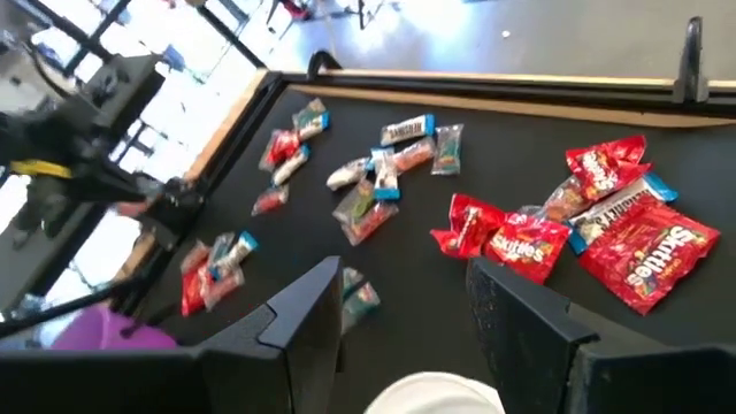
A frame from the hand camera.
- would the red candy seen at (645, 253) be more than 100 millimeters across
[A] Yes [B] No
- B
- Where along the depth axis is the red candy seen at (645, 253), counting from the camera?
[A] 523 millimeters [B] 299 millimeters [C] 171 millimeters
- B
